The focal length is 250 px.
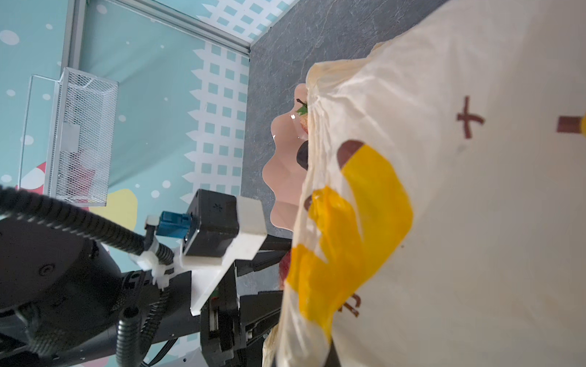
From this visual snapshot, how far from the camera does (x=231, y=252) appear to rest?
0.525ft

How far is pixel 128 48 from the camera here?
2.166 feet

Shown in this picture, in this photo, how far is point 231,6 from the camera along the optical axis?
0.65m

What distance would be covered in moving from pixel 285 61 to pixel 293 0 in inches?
6.02

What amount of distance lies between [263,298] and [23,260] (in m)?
0.15

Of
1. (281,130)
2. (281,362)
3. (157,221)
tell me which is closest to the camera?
(281,362)

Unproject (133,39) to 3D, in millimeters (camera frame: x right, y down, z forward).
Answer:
(-420, -357, 665)

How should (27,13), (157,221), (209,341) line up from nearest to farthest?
(157,221) → (209,341) → (27,13)

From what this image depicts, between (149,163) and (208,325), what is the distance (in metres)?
0.62

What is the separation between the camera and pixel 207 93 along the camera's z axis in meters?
0.78

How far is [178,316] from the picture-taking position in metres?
0.20

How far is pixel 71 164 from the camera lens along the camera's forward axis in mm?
550

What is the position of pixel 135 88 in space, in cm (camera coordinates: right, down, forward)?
(-41.8, -23.8, 67.3)

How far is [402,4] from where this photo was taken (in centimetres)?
33.2

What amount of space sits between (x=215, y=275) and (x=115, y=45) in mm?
728

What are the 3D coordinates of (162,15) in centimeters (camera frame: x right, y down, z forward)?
(-35.4, -42.9, 67.9)

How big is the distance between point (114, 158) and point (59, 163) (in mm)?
130

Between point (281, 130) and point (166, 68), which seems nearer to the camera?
point (281, 130)

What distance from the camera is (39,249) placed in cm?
14.7

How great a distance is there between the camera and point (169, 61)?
0.71 metres

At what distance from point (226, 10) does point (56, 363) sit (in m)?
0.74

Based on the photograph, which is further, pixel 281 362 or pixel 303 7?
pixel 303 7

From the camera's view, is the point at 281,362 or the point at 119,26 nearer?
the point at 281,362
